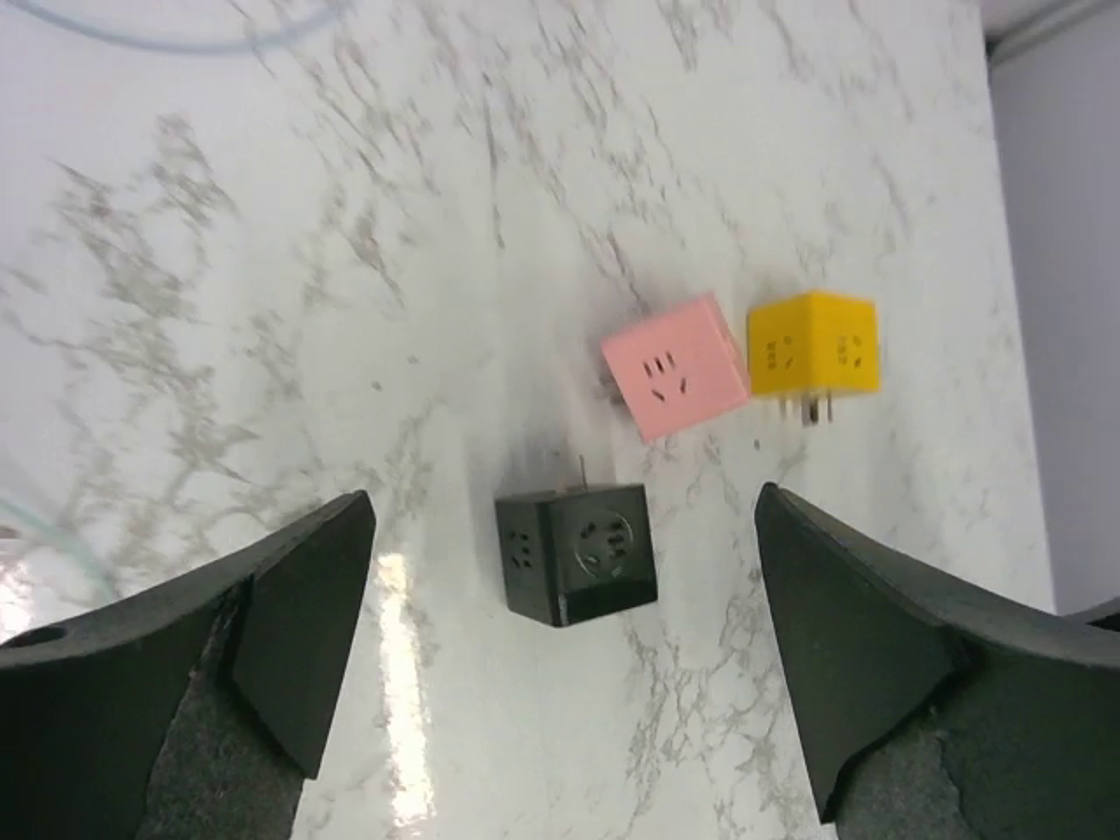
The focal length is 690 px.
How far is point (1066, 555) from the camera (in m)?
0.647
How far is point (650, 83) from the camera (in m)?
0.437
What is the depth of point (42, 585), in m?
0.266
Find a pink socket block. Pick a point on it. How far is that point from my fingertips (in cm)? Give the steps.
Where the fingertips would meet: pixel (562, 508), depth ~ 14.9 cm
Pink socket block: pixel (678, 368), depth ~ 34.6 cm
Ahead = object depth - fingertip depth = 34.6 - 14.9 = 19.7 cm
Right of the fingertips ~ 5.6 cm
Down from the fingertips ~ -4.6 cm
Total distance = sqrt(ahead**2 + right**2 + down**2) = sqrt(19.7**2 + 5.6**2 + (-4.6)**2) = 21.0 cm
